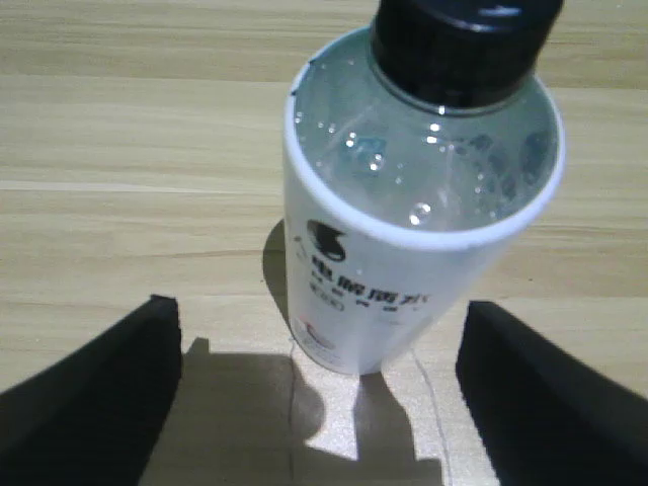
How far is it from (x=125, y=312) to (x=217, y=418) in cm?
6.9

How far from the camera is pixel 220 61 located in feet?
1.058

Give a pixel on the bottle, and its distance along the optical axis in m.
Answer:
[406,264], 0.110 m

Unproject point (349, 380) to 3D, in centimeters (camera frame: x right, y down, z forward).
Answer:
(1.3, 7.3, 23.4)

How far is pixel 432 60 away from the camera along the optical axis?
0.084 m

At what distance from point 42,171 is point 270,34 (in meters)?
0.165

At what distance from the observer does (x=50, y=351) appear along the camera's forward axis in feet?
0.768

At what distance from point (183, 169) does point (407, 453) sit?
18.7cm

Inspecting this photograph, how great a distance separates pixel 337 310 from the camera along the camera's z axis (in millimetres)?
151

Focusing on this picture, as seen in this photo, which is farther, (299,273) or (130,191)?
(130,191)

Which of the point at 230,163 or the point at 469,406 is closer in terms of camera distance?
the point at 469,406

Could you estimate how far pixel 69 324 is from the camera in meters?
0.240

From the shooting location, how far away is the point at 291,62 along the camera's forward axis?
0.325 m

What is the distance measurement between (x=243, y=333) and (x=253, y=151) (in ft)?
0.354

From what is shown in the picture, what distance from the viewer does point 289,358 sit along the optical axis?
238mm

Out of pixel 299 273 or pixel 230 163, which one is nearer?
pixel 299 273

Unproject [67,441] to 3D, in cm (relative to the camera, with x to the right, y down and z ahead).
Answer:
(-3.6, 3.1, 7.0)

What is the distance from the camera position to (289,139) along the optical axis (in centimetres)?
11.1
